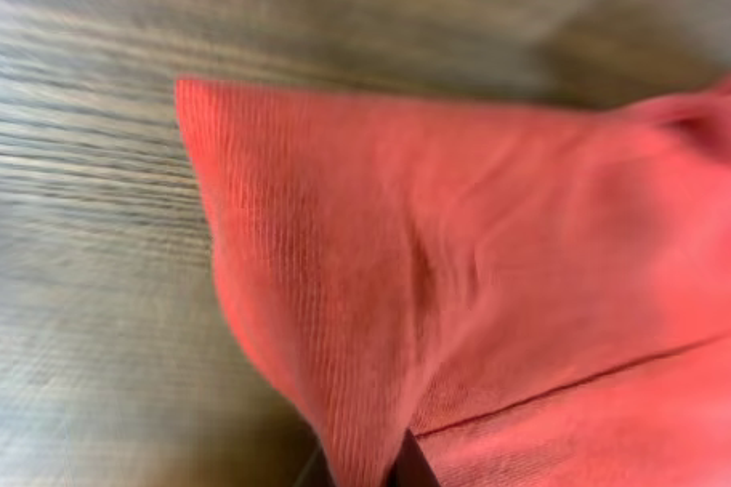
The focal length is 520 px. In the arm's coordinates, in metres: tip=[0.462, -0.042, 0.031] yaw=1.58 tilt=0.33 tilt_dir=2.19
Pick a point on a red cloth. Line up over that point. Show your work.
Red cloth: at (566, 289)
Where the gripper would land: (325, 358)
Gap right in the picture ≈ 0.060 m
Gap up in the picture ≈ 0.018 m
Picture right, in the arm's axes = (cos(yaw), sin(yaw)) = (cos(1.58), sin(1.58)) = (-0.009, 1.000)
Picture up, in the arm's axes = (-sin(yaw), cos(yaw)) = (-1.000, -0.009)
Move = gap right · picture right + gap up · picture up = 0.060 · (-0.009, 1.000) + 0.018 · (-1.000, -0.009) = (-0.019, 0.060) m
New position = tip + move = (0.462, -0.042) + (-0.019, 0.060) = (0.443, 0.018) m
Length of the move = √((-0.019)² + 0.060²) = 0.063 m
Lined up before the move (within 0.02 m)? 0.063 ≥ 0.02, so no
